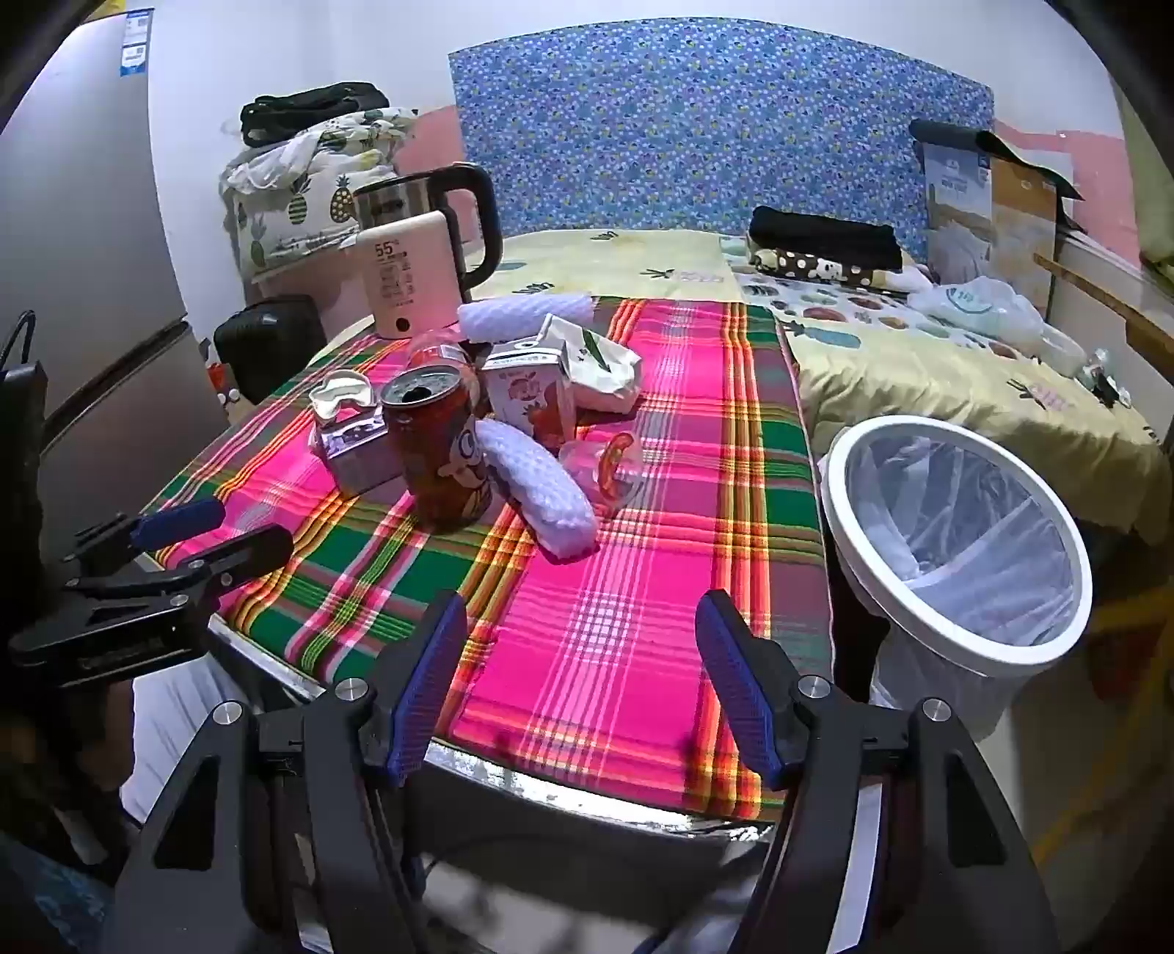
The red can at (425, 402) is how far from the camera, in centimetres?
22.0 cm
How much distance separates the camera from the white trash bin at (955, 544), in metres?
0.317 m
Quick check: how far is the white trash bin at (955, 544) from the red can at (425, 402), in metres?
0.464 m
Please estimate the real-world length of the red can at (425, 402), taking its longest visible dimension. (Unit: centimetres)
9.9 cm
